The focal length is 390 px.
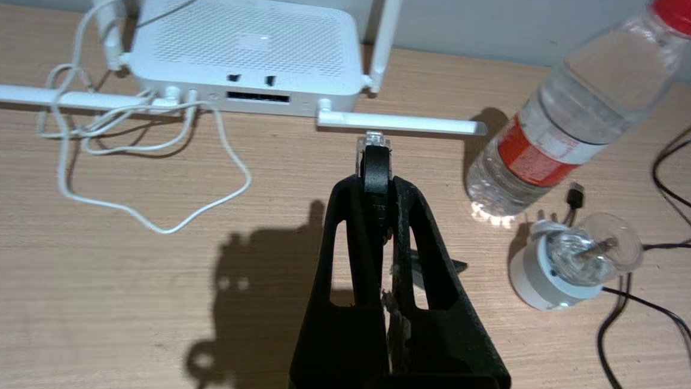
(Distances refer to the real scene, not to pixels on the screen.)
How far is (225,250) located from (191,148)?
0.326 feet

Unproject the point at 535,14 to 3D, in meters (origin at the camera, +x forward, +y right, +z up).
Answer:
(0.475, 0.231, 0.218)

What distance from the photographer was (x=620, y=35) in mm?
232

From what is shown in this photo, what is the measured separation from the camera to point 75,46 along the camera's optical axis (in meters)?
0.350

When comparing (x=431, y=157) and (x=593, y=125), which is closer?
(x=593, y=125)

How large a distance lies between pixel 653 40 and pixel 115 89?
1.299 ft

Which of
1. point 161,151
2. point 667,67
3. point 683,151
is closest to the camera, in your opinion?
point 667,67

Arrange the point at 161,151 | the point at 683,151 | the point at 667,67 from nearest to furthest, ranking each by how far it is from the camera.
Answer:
the point at 667,67, the point at 161,151, the point at 683,151

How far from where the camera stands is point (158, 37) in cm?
33.4

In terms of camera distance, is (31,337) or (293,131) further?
(293,131)

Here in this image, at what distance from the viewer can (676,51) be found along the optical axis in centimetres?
22.0

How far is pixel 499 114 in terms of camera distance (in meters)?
0.435

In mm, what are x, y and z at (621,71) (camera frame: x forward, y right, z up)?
(232, 164, 73)

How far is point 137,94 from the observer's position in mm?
343

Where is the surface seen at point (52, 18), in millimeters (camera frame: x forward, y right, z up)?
(387, -293, 176)

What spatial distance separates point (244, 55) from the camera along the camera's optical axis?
340 millimetres

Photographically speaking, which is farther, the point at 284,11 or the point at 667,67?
the point at 284,11

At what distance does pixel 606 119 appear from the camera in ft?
0.804

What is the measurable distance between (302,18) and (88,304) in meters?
0.305

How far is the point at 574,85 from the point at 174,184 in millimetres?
303

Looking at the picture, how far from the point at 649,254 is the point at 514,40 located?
0.974ft

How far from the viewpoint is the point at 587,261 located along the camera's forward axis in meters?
0.277

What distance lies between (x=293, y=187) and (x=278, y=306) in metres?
0.104
